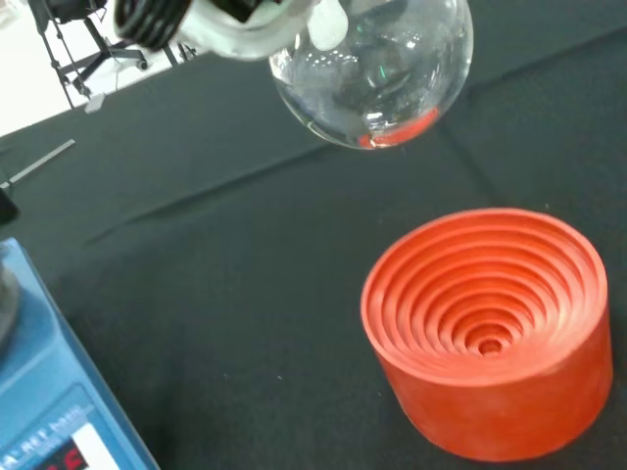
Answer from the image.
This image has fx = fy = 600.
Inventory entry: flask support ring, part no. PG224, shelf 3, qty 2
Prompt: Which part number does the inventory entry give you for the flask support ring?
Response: PG224

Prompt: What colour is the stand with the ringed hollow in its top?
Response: Red-orange

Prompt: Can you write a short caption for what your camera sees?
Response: A clear round glass vessel is held above a dark surface, near a ringed stand and a piece of blue equipment.

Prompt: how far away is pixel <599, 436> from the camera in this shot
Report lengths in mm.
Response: The camera is 230 mm from pixel <599, 436>.

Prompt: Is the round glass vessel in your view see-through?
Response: Yes, the round glass vessel is see-through.

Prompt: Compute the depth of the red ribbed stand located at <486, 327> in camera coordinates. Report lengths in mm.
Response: The depth is 274 mm.

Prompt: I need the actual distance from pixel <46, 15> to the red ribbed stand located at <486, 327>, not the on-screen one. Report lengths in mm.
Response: Somewhere around 2665 mm.

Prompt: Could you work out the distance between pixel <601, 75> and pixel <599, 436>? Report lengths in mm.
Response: It's about 280 mm.

